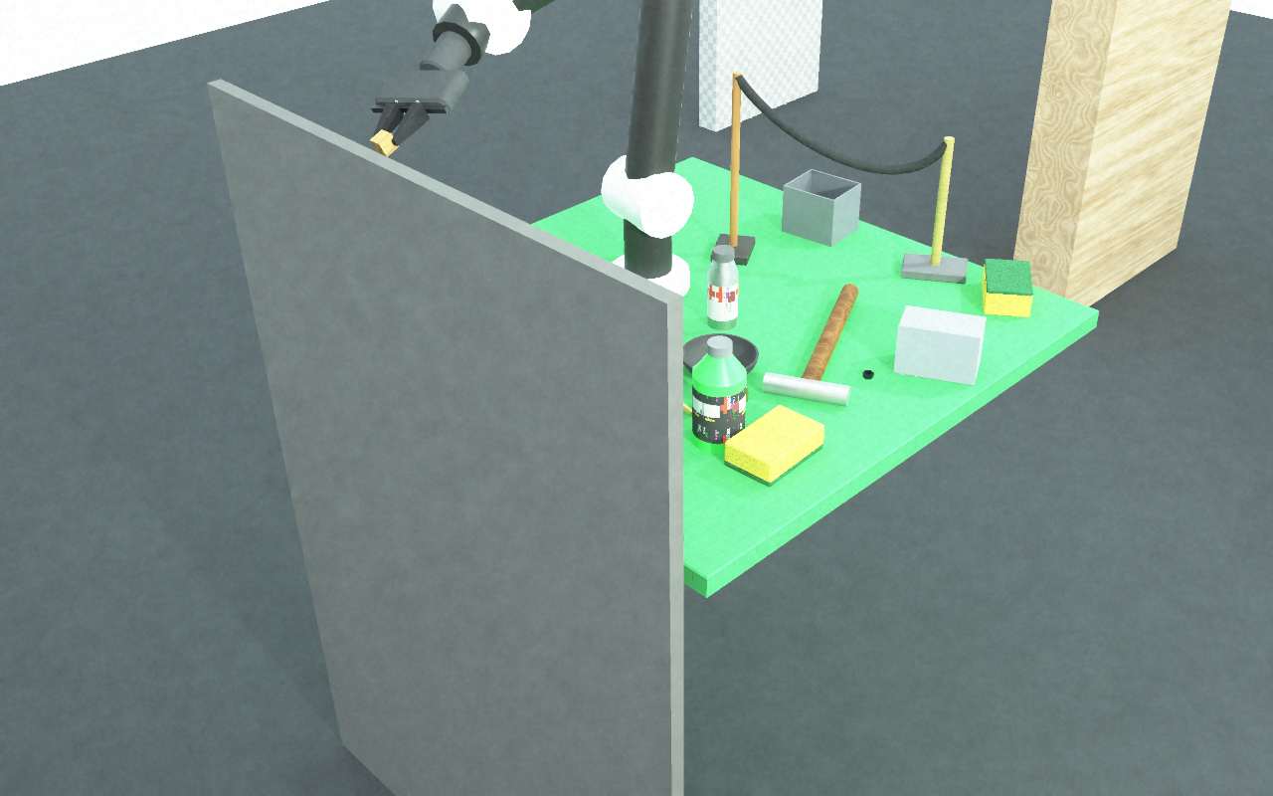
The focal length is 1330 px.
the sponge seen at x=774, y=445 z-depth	1.57 metres
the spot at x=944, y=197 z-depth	1.92 metres
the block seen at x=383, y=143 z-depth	1.60 metres
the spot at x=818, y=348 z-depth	1.77 metres
